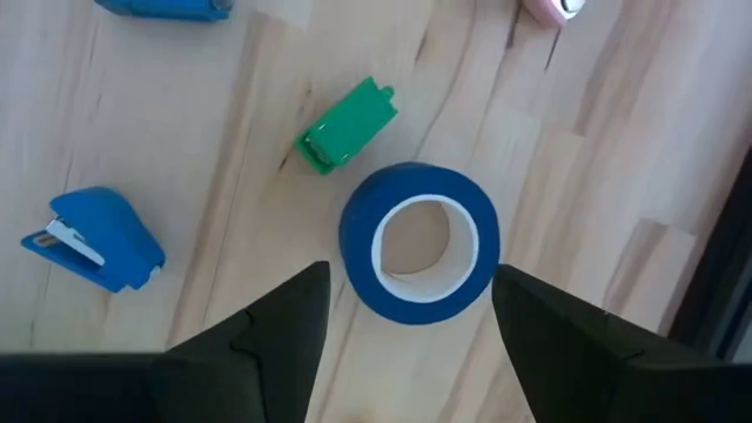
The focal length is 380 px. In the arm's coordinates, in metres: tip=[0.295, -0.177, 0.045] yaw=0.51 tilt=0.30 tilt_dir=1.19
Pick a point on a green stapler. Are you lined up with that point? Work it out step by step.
Green stapler: at (346, 123)
Going straight down, the gripper lands at: (387, 251)
Error right in the picture ≈ -0.013 m
Error up in the picture ≈ 0.044 m
Picture right, in the arm's axes = (cos(yaw), sin(yaw)) = (cos(0.51), sin(0.51)) = (0.873, 0.488)
Picture up, in the arm's axes = (-sin(yaw), cos(yaw)) = (-0.488, 0.873)
Move = error right · picture right + error up · picture up = -0.013 · (0.873, 0.488) + 0.044 · (-0.488, 0.873) = (-0.033, 0.032) m
New position = tip + move = (0.295, -0.177) + (-0.033, 0.032) = (0.262, -0.145) m
Length of the move = √((-0.033)² + 0.032²) = 0.046 m
Lined up (within 0.02 m)? 0.046 ≥ 0.02, so no
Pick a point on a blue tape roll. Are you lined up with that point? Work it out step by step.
Blue tape roll: at (418, 241)
Going straight down, the gripper lands at: (387, 251)
Error right in the picture ≈ 0.020 m
Error up in the picture ≈ -0.003 m
Picture right, in the arm's axes = (cos(yaw), sin(yaw)) = (cos(0.51), sin(0.51)) = (0.873, 0.488)
Picture up, in the arm's axes = (-sin(yaw), cos(yaw)) = (-0.488, 0.873)
Move = error right · picture right + error up · picture up = 0.020 · (0.873, 0.488) + (-0.003) · (-0.488, 0.873) = (0.019, 0.007) m
New position = tip + move = (0.295, -0.177) + (0.019, 0.007) = (0.314, -0.170) m
Length of the move = √(0.019² + 0.007²) = 0.02025 m
Lined up (within 0.02 m)? 0.02025 ≥ 0.02, so no
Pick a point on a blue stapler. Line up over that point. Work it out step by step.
Blue stapler: at (93, 241)
Going straight down, the gripper lands at: (387, 251)
Error right in the picture ≈ -0.097 m
Error up in the picture ≈ 0.006 m
Picture right, in the arm's axes = (cos(yaw), sin(yaw)) = (cos(0.51), sin(0.51)) = (0.873, 0.488)
Picture up, in the arm's axes = (-sin(yaw), cos(yaw)) = (-0.488, 0.873)
Move = error right · picture right + error up · picture up = -0.097 · (0.873, 0.488) + 0.006 · (-0.488, 0.873) = (-0.088, -0.042) m
New position = tip + move = (0.295, -0.177) + (-0.088, -0.042) = (0.207, -0.219) m
Length of the move = √((-0.088)² + (-0.042)²) = 0.098 m
Lined up already (within 0.02 m)? 0.098 ≥ 0.02, so no
